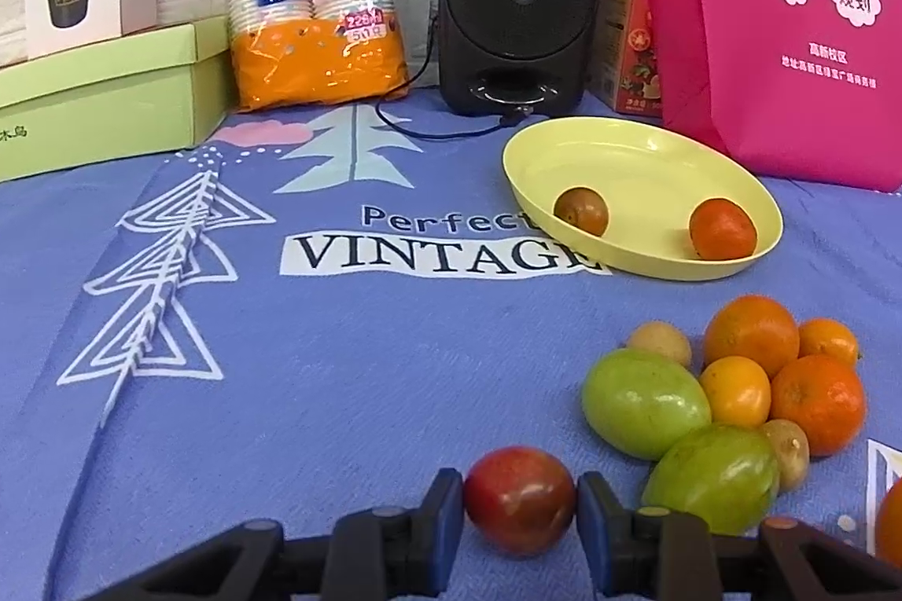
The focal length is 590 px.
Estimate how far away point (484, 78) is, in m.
0.446
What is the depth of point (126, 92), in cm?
32.8
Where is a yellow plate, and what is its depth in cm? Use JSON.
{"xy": [624, 155], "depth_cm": 42.6}
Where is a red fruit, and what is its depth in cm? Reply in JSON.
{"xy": [517, 509], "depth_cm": 14.4}
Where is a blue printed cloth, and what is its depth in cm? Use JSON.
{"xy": [308, 375], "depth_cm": 22.5}
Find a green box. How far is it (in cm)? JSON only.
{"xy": [65, 110], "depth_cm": 31.7}
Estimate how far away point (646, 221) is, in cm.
35.2
